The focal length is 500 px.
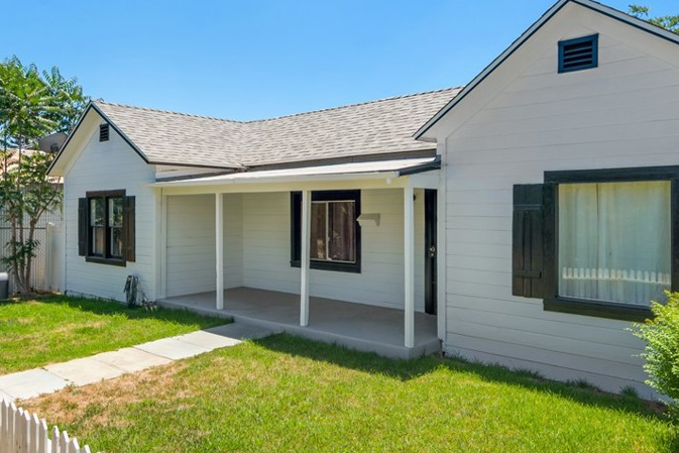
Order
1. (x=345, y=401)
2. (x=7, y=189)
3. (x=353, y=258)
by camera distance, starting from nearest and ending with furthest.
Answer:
1. (x=345, y=401)
2. (x=353, y=258)
3. (x=7, y=189)

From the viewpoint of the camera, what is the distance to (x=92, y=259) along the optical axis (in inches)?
494

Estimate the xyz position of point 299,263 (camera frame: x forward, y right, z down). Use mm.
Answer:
(11575, -960, 869)

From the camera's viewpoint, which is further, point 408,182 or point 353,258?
point 353,258

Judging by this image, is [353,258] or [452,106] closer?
[452,106]

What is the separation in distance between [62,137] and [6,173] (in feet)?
6.90

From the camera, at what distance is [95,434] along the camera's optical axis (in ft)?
15.2

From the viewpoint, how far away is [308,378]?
622cm

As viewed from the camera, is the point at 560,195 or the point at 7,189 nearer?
the point at 560,195

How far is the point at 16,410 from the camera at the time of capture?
3074 mm

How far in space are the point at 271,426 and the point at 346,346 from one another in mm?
2995

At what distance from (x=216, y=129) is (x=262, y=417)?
1063 cm

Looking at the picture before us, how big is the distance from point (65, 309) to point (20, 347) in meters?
3.48

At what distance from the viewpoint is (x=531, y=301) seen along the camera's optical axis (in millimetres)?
6670

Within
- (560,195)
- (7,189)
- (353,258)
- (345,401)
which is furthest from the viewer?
(7,189)

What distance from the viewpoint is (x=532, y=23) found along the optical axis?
6480mm

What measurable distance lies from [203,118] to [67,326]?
7.39 metres

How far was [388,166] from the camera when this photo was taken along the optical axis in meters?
8.17

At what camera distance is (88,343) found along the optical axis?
8.05m

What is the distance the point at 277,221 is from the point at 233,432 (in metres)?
7.60

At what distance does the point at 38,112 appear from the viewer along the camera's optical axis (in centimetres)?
1389

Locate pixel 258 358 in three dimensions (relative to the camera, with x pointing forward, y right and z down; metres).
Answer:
(7.10, -1.17, 1.90)

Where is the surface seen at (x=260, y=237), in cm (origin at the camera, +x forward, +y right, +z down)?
(1236, -199, 27)
